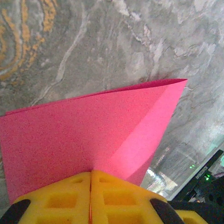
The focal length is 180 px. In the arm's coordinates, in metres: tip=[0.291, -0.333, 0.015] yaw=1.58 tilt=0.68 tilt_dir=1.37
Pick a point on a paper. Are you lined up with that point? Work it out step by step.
Paper: at (75, 135)
Where the gripper would land if lowered vertically: (87, 179)
Gap right in the picture ≈ -0.008 m
Gap up in the picture ≈ 0.036 m
Picture right, in the arm's axes = (cos(yaw), sin(yaw)) = (cos(1.58), sin(1.58)) = (-0.009, 1.000)
Picture up, in the arm's axes = (-sin(yaw), cos(yaw)) = (-1.000, -0.009)
Move = gap right × picture right + gap up × picture up = -0.008 × (-0.009, 1.000) + 0.036 × (-1.000, -0.009) = (-0.036, -0.008) m
Target = tip + move = (0.291, -0.333) + (-0.036, -0.008) = (0.255, -0.341) m
Distance to move = √((-0.036)² + (-0.008)²) = 0.037 m
Lined up (within 0.02 m)? 0.037 ≥ 0.02, so no
